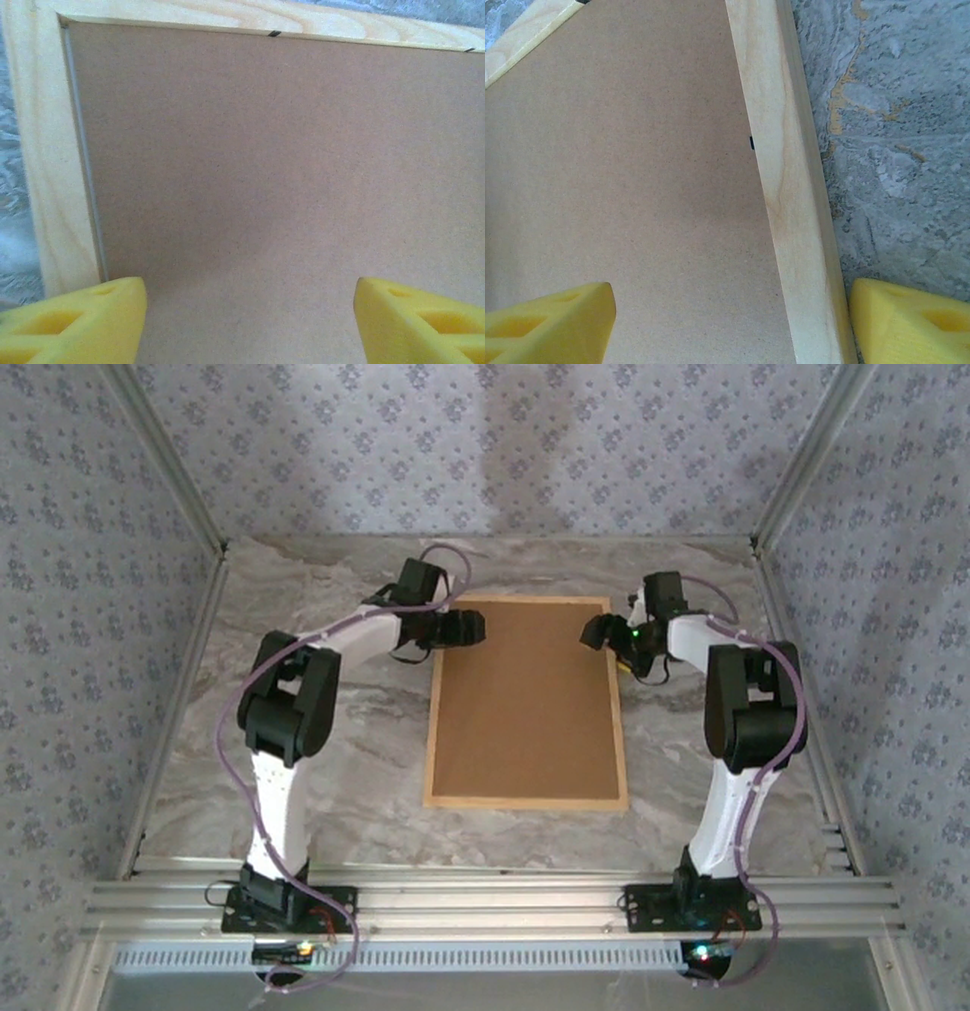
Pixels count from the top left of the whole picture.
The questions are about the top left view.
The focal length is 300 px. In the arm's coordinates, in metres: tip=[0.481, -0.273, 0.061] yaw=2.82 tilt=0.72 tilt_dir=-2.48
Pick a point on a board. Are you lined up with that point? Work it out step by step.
Board: at (265, 152)
Where the gripper would land, going straight down: (213, 276)
Offset right in the image: about 0.024 m
Offset up in the image: about 0.055 m
Image right, in the arm's axes = (cos(yaw), sin(yaw)) = (cos(2.82), sin(2.82)) = (-0.949, 0.316)
Image up, in the arm's axes = (-sin(yaw), cos(yaw)) = (-0.316, -0.949)
Move = offset right * image right + offset up * image up = 0.024 * (-0.949, 0.316) + 0.055 * (-0.316, -0.949) = (-0.040, -0.045) m
New position = tip + move = (0.481, -0.273) + (-0.040, -0.045) = (0.441, -0.318) m
Distance to move = sqrt((-0.040)^2 + (-0.045)^2) = 0.060 m
Lined up (within 0.02 m)? 0.060 >= 0.02, so no
